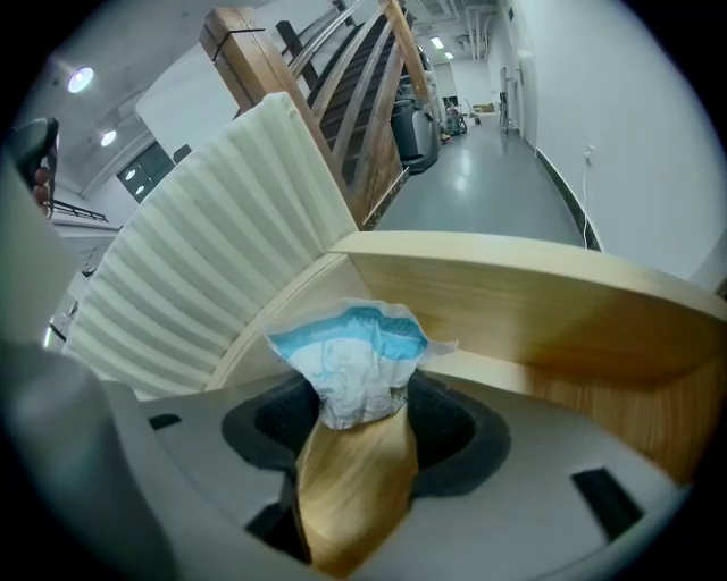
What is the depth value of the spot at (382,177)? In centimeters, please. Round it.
I'd estimate 113 centimeters.
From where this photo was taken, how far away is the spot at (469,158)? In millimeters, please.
It's about 1366 millimeters away.
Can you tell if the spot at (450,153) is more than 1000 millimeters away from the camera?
yes
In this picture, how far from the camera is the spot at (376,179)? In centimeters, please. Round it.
That's 108 centimeters.
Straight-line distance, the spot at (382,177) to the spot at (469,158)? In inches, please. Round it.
It's about 45 inches.
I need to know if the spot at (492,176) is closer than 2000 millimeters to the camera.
yes
